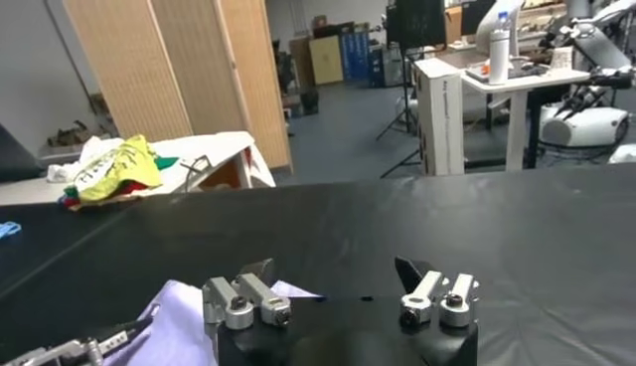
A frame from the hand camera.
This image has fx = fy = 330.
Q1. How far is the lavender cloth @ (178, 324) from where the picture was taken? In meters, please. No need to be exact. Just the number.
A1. 0.4

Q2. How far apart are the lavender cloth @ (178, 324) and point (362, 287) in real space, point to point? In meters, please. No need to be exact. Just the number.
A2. 0.2

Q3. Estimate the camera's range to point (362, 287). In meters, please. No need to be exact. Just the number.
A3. 0.4

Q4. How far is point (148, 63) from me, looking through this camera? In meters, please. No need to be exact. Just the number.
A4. 2.3

